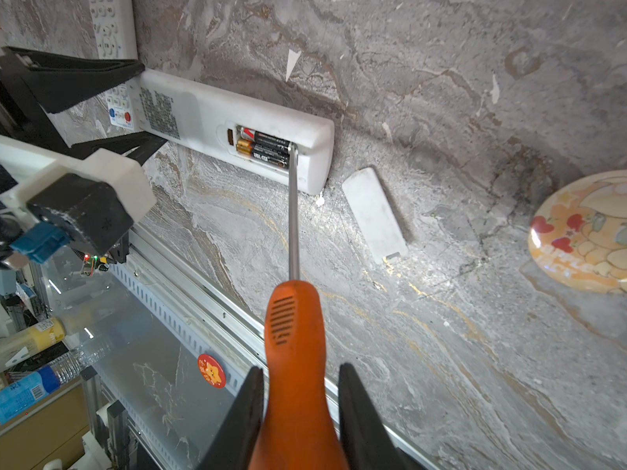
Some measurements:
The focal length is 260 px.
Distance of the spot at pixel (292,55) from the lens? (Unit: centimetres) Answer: 18.2
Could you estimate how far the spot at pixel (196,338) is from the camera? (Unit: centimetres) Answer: 34.6
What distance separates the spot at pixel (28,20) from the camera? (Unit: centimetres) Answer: 33.7
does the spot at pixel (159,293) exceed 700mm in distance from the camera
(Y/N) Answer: N
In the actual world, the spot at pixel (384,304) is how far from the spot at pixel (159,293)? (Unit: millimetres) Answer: 317
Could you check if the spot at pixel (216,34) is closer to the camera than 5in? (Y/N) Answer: N
